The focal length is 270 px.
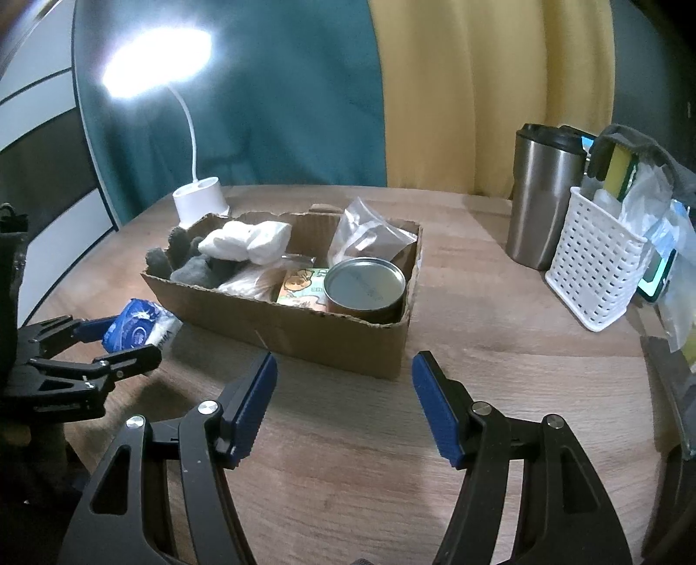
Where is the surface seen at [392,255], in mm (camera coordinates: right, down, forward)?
(37, -23, 202)

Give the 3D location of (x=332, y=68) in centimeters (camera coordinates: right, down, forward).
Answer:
(-2.1, -35.9, 33.7)

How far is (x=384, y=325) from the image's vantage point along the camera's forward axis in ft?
0.483

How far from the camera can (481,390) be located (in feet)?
0.565

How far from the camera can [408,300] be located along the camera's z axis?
15.9cm

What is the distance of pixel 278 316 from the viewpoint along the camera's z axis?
0.560 ft

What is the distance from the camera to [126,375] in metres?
0.120

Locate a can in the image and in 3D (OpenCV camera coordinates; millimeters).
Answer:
[364,289], at (13, 3, 174)

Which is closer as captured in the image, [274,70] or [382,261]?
[382,261]

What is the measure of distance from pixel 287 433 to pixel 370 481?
0.066 m

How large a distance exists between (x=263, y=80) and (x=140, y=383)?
50.8 centimetres

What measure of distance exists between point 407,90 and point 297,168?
26.9cm

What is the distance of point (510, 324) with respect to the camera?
21.3 centimetres

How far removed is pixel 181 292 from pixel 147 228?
409 mm

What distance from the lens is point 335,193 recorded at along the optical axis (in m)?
0.475

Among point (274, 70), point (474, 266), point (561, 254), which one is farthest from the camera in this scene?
point (274, 70)

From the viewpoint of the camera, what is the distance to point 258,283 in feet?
0.786

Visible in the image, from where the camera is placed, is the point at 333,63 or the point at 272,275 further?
the point at 333,63
